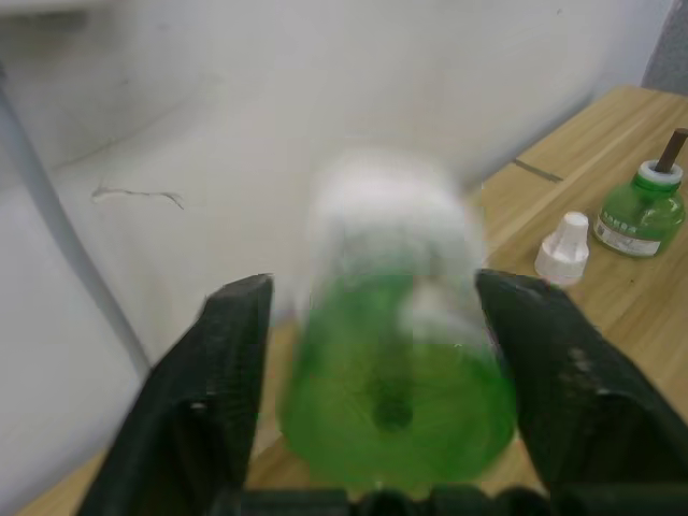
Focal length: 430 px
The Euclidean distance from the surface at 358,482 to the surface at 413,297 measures 1.8 inches.
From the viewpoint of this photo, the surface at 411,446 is 3.6 inches away.
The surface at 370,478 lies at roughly 3.8 inches from the camera.
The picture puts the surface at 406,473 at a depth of 3.8 inches.
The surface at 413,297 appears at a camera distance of 4.0 inches.
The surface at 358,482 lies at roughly 3.9 inches from the camera.
